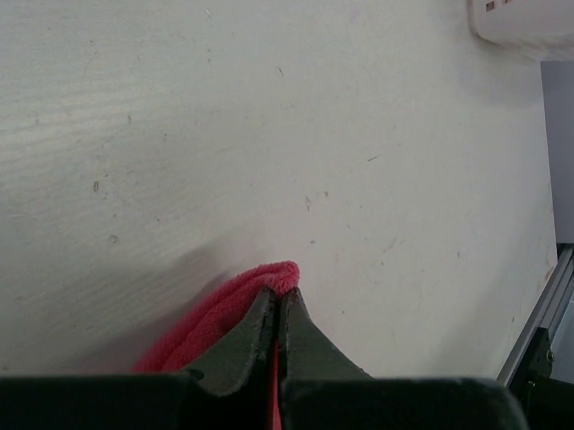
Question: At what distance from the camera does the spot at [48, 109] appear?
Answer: Roughly 12.4 cm from the viewpoint.

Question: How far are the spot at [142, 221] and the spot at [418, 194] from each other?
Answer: 19.9 cm

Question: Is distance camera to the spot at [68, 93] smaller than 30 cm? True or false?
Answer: true

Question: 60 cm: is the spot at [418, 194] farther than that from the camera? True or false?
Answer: false

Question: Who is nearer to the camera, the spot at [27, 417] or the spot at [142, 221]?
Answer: Going with the spot at [27, 417].

